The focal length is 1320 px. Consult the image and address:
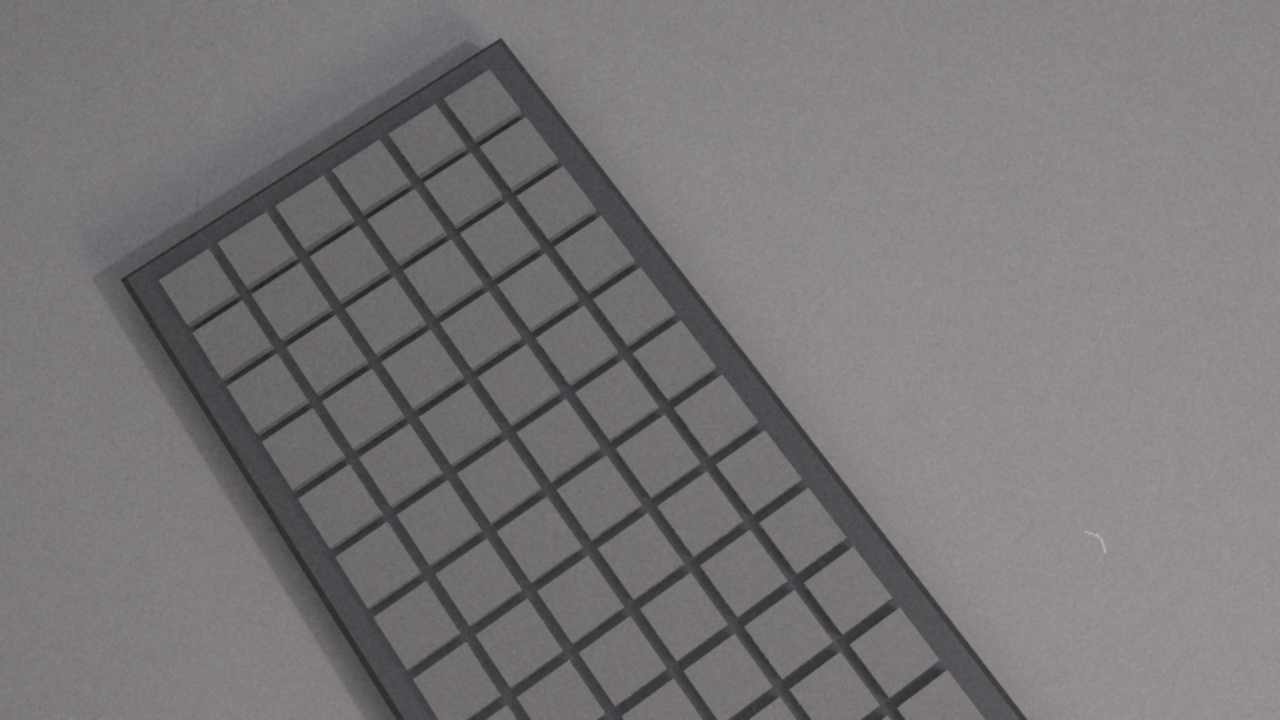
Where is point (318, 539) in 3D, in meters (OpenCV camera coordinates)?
(-0.085, 0.047, 0.349)

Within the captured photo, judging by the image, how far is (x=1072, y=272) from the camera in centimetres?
37.8

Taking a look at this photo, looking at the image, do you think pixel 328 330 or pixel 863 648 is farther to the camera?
pixel 328 330

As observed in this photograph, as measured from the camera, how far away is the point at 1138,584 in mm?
352

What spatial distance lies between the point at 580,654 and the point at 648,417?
0.065 meters

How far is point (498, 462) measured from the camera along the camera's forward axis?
0.350 m

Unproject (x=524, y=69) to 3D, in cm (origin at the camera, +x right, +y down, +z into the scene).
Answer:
(-3.4, -8.6, 38.9)

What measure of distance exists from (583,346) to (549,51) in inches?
4.03

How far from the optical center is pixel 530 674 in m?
0.336

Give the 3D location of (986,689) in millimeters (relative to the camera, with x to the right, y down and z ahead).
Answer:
(87, 83, 332)

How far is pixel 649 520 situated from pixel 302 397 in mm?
100

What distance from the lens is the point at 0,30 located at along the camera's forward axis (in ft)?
1.356

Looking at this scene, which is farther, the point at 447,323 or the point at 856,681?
the point at 447,323

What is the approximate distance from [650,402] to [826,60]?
0.408 feet

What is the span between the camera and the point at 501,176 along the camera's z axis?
374 millimetres

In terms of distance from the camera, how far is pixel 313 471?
0.351 metres

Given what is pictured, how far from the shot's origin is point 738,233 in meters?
0.385

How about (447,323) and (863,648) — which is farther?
(447,323)

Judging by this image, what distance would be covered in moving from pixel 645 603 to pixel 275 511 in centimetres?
10.1

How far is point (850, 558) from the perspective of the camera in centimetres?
34.0

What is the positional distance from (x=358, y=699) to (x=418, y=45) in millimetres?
195
